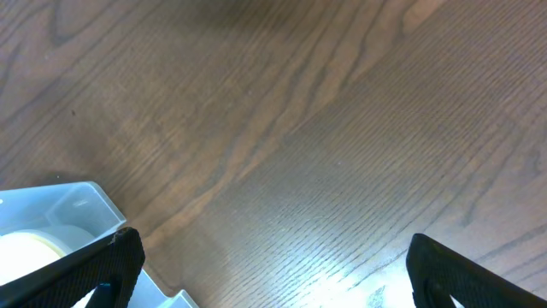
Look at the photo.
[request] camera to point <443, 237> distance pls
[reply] around 27.3 cm
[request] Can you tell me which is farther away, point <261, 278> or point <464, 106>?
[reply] point <261, 278>
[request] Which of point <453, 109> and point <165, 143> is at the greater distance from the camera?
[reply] point <165, 143>
